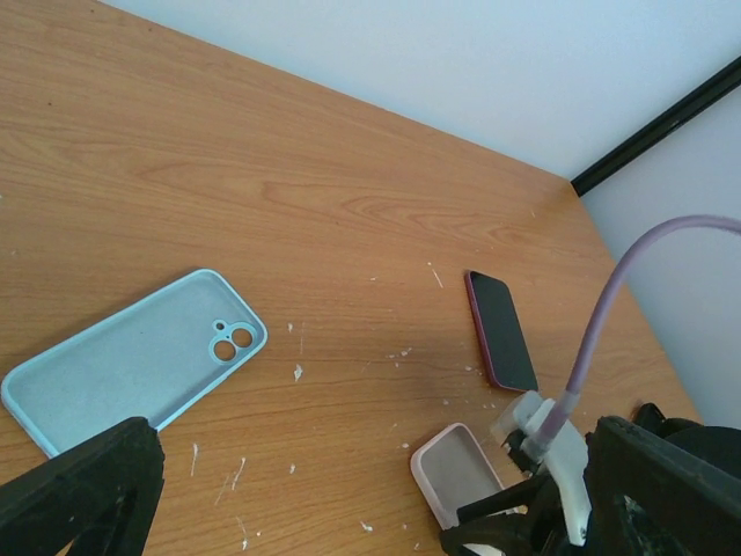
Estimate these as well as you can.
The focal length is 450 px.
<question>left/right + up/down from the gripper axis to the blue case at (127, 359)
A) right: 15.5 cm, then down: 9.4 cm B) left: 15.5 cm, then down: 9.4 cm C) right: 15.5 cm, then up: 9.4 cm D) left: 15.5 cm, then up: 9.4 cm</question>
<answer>B) left: 15.5 cm, then down: 9.4 cm</answer>
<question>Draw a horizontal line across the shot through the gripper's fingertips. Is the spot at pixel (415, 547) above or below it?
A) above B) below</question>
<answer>B) below</answer>
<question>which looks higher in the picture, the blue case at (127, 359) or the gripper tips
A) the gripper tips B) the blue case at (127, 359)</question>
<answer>B) the blue case at (127, 359)</answer>
